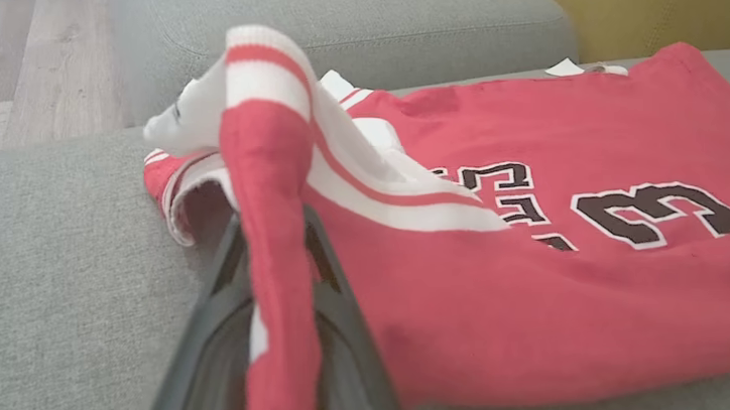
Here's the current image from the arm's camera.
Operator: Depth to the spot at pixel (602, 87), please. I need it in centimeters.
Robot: Approximately 38.0 centimeters
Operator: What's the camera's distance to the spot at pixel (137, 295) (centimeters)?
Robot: Approximately 18.7 centimeters
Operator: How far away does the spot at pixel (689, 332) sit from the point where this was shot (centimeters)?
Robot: Approximately 18.4 centimeters
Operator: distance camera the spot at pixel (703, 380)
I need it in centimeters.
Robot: Approximately 19.5 centimeters
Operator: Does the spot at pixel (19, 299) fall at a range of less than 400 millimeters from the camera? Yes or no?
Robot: Yes
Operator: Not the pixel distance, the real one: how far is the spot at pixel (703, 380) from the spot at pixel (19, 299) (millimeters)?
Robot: Approximately 256 millimeters
